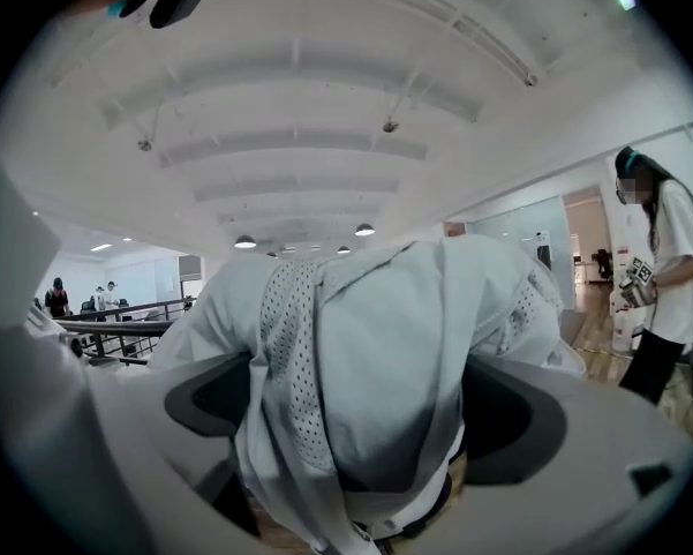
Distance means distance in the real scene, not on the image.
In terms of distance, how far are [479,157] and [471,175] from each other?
0.36m

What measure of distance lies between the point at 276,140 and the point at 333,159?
127.2 cm

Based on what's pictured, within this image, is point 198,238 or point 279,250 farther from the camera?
point 279,250

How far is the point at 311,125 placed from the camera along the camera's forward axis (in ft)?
7.77

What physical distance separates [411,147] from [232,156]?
11.961 feet

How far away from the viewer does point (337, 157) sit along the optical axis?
3.27 m

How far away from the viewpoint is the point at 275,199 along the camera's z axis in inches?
173.99

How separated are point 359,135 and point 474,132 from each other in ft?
6.71

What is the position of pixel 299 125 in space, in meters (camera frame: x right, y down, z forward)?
(-0.819, -2.568, 2.334)

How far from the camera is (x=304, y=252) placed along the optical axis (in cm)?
738.4

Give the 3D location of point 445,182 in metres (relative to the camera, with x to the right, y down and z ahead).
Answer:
(2.038, -1.956, 3.027)

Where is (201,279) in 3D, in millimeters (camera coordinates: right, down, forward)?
(-4997, 94, 5032)

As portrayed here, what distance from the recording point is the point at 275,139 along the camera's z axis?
8.370 feet

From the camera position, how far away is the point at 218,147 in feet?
7.73

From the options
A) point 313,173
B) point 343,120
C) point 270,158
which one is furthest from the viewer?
point 313,173

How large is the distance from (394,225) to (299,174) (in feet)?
11.08

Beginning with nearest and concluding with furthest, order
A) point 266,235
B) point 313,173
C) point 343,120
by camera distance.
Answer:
point 343,120
point 313,173
point 266,235

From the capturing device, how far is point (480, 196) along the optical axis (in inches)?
93.31

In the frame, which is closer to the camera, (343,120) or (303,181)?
(343,120)

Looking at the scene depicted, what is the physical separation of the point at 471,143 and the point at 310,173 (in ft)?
11.07

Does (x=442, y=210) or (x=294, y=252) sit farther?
(x=294, y=252)

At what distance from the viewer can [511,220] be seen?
3.11 metres

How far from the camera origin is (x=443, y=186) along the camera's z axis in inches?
122.84
